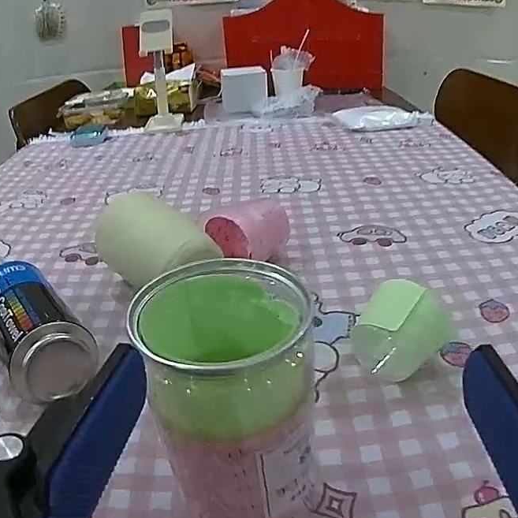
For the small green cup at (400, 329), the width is 5.7 centimeters.
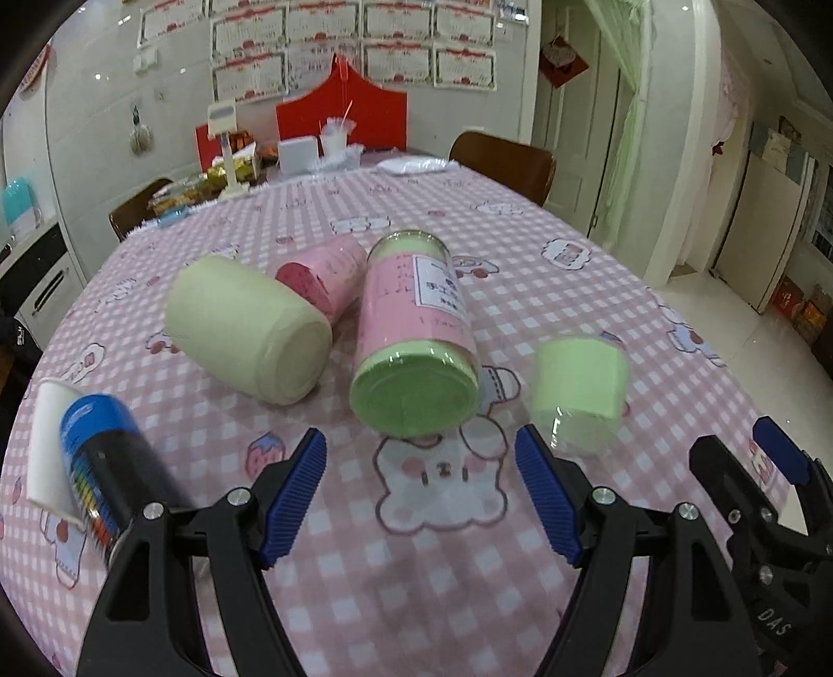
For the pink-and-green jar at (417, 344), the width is 5.8 centimeters.
